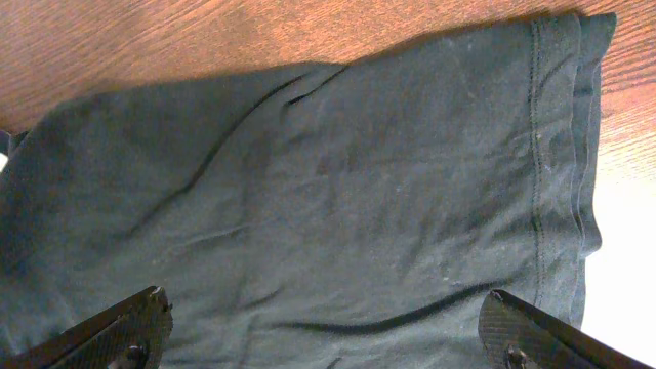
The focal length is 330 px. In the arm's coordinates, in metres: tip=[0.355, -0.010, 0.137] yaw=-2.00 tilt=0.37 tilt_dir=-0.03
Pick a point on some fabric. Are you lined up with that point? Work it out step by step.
Fabric: at (329, 196)
Spot straight below the gripper: (356, 213)
Gap right in the image: about -0.020 m
Gap up in the image: about 0.012 m
Image right, in the arm's axes = (cos(yaw), sin(yaw)) = (cos(-2.00), sin(-2.00)) = (-0.416, -0.909)
Image up, in the arm's axes = (-sin(yaw), cos(yaw)) = (0.909, -0.416)
Move = gap right * image right + gap up * image up = -0.020 * (-0.416, -0.909) + 0.012 * (0.909, -0.416) = (0.019, 0.013) m
New position = tip + move = (0.355, -0.010) + (0.019, 0.013) = (0.374, 0.003) m
Distance to move = sqrt(0.019^2 + 0.013^2) = 0.023 m
Lined up (within 0.02 m)? 0.023 >= 0.02, so no
